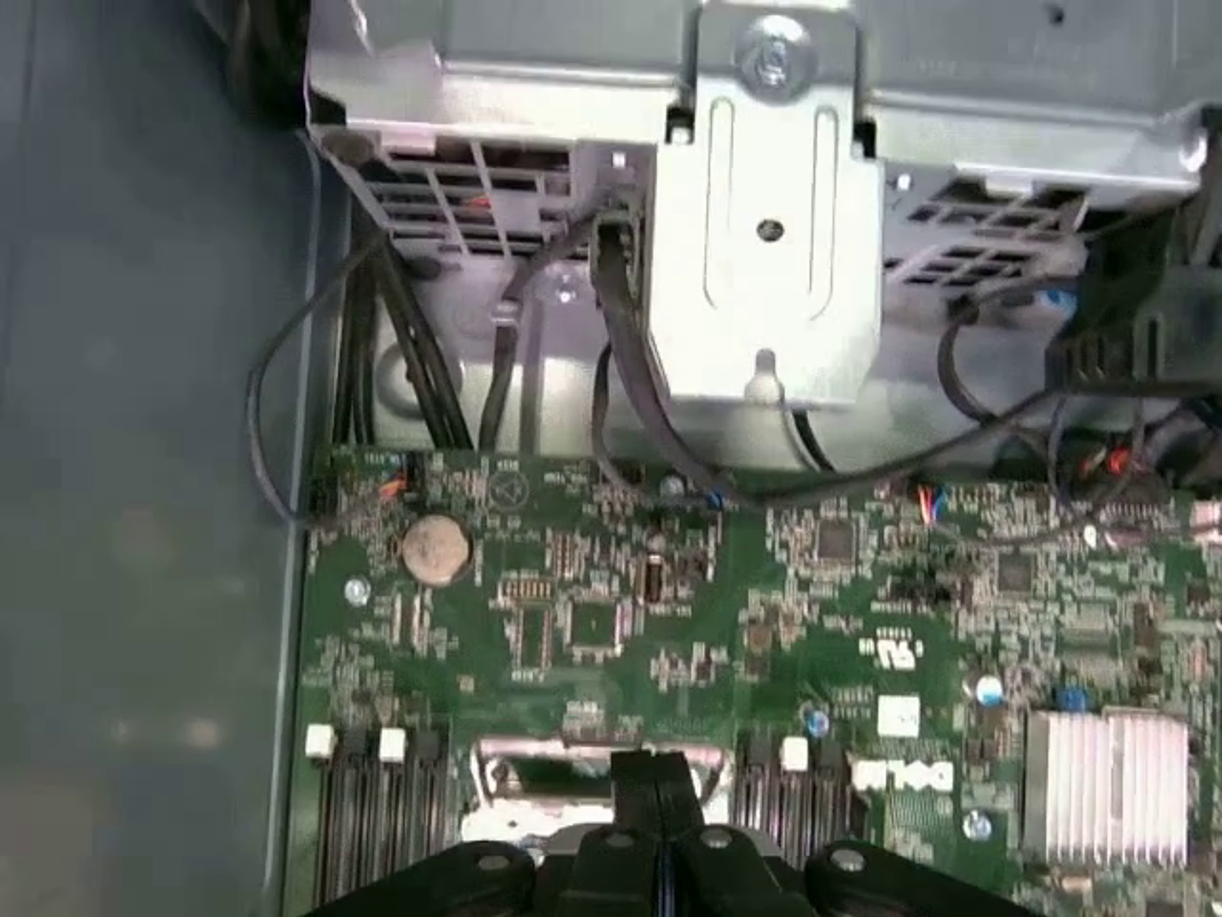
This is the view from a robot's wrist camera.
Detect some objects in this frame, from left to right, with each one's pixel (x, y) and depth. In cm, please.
- black cable: [254, 384], 19.1 cm
- black cable: [344, 377], 24.5 cm
- black memory slot: [348, 776], 22.3 cm
- black cable: [363, 302], 24.7 cm
- black memory slot: [380, 860], 22.1 cm
- black cable: [400, 298], 23.9 cm
- black cable: [432, 411], 24.2 cm
- black memory slot: [438, 801], 22.6 cm
- green circuit board: [474, 635], 23.1 cm
- black cable: [564, 245], 21.4 cm
- black cable: [611, 283], 16.9 cm
- silver metal bracket: [766, 214], 15.6 cm
- black cable: [804, 432], 24.0 cm
- black cable: [951, 383], 22.6 cm
- black cable: [1056, 430], 23.0 cm
- silver heat sink: [1112, 788], 22.6 cm

